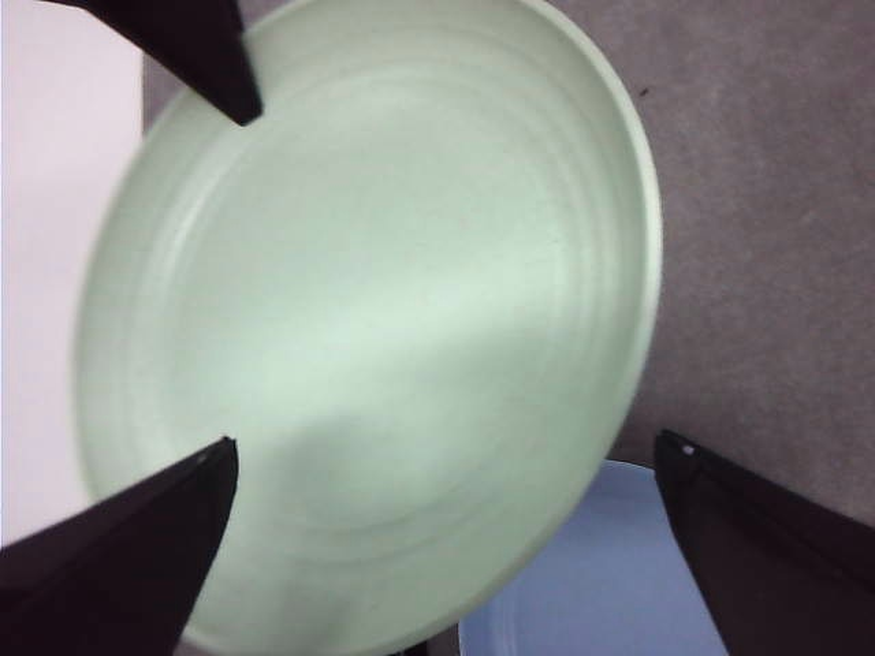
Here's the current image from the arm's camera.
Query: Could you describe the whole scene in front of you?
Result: A large, pale green plate with a raised rim fills most of the view, tilted towards the camera. Part of a blue dish shows at the lower right, with a grey-brown surface behind and a pale area on the left. Dark gripper parts reach in from the bottom corners and the top left.
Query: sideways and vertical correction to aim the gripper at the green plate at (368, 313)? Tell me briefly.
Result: 1.0 inches to the left and 0.4 inches up.
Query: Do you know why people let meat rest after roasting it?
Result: Resting lets the juices settle back through the meat, so fewer run out when it's cut.
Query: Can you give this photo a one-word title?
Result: Plates
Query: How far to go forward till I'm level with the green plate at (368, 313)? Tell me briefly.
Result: About 2.6 inches.
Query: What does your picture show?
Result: It shows a pale green plate close up, with part of a blue dish below it and dark gripper parts at the edges.
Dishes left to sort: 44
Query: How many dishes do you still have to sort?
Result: I still have 44 dishes to sort.
